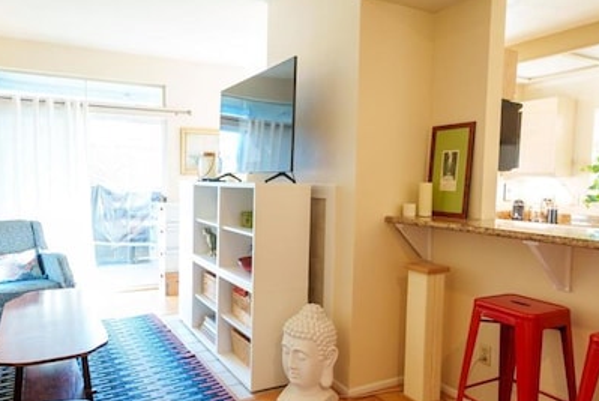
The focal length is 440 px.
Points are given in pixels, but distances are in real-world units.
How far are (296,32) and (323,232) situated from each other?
1.36 meters

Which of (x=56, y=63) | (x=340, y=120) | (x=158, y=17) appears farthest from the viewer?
(x=56, y=63)

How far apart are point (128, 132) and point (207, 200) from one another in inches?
65.4

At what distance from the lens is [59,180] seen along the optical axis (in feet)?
13.1

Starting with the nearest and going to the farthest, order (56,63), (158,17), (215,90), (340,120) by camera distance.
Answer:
(340,120), (158,17), (56,63), (215,90)

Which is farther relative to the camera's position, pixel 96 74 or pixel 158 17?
pixel 96 74

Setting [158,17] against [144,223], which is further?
[144,223]

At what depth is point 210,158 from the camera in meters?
3.49

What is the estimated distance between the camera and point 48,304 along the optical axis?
263 cm

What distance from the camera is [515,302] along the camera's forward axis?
205 cm

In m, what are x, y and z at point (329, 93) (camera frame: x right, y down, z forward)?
(0.17, -0.64, 2.68)

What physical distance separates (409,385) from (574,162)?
10.8 ft

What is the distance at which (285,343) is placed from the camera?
2416 millimetres

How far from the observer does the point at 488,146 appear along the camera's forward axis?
2463mm

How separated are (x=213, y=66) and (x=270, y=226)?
299 cm

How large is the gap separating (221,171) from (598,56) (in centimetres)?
288

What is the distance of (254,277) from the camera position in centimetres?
252

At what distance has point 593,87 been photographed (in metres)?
4.53

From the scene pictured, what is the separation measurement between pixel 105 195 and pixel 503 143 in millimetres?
3642

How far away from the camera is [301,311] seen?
253 centimetres

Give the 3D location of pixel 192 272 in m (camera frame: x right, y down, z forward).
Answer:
(-0.86, 0.58, 3.41)

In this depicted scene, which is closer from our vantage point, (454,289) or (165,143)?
(454,289)

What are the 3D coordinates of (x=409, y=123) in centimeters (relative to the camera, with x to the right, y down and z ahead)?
(63, -45, 266)
